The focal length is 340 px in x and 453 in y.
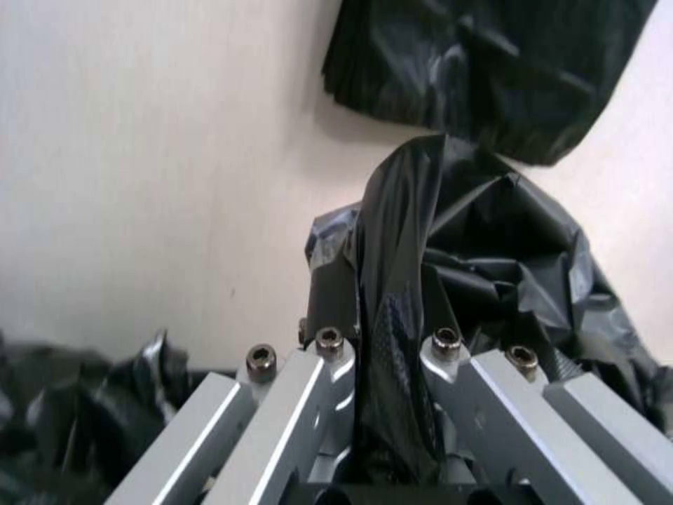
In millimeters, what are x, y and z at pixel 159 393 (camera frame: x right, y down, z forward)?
(-178, 105, 346)

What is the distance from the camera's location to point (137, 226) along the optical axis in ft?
1.22

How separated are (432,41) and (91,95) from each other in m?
0.31

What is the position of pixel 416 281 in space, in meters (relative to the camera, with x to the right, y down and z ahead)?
(0.026, 0.007, 0.112)

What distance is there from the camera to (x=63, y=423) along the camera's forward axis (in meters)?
0.28

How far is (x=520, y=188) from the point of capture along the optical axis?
6.30 inches

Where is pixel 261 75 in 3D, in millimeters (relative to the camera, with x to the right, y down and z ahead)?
(-71, -130, 331)

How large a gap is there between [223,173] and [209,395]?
0.31m

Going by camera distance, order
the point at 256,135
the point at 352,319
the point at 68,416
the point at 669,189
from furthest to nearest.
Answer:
the point at 669,189
the point at 256,135
the point at 68,416
the point at 352,319

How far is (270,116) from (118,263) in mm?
216

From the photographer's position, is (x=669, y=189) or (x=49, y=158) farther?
(x=669, y=189)

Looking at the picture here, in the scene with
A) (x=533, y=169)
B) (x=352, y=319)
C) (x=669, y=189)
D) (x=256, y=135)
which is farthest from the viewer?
(x=669, y=189)

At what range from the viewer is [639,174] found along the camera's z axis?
530mm

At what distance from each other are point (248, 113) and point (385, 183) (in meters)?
0.25

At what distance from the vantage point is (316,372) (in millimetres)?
85

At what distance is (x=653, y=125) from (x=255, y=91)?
56.3 cm

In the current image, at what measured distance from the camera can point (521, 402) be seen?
7.4cm

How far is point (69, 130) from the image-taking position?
314 mm

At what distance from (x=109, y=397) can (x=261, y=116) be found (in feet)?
0.81

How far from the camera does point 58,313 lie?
0.40 metres

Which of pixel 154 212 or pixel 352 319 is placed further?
pixel 154 212

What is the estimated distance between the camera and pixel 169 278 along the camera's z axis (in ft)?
1.35
